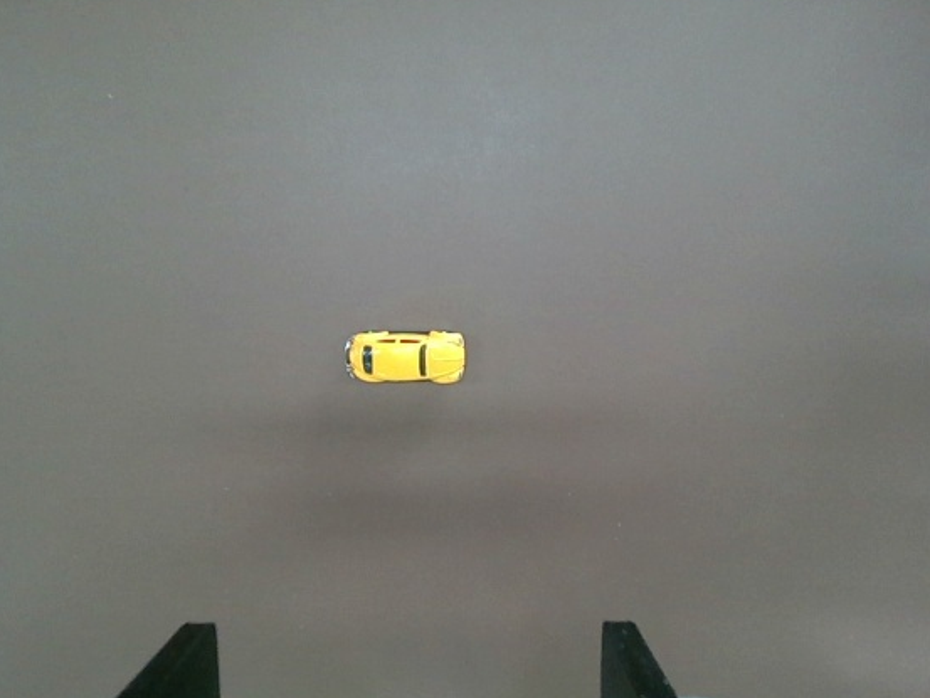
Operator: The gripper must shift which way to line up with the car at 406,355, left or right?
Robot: left
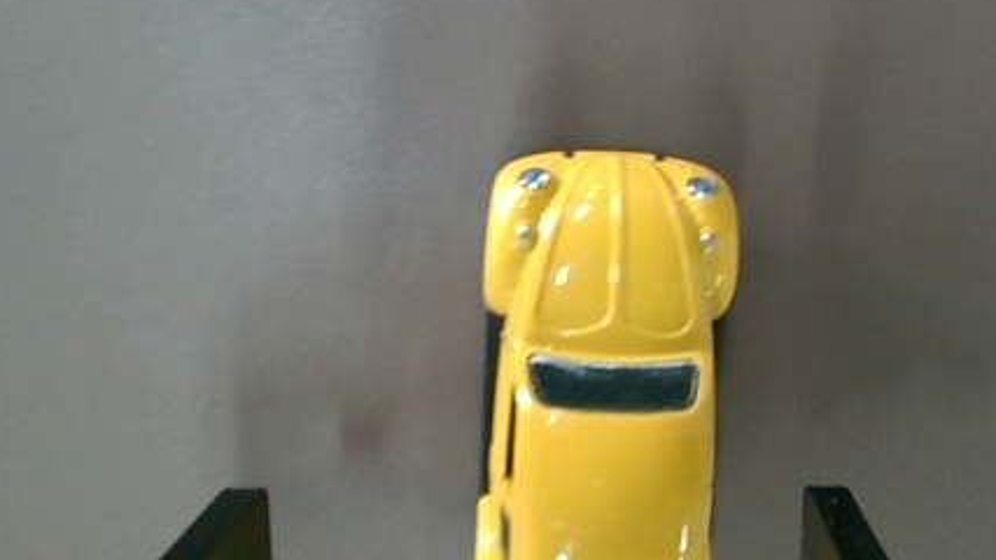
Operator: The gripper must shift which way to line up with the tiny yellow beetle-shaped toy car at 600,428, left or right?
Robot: right
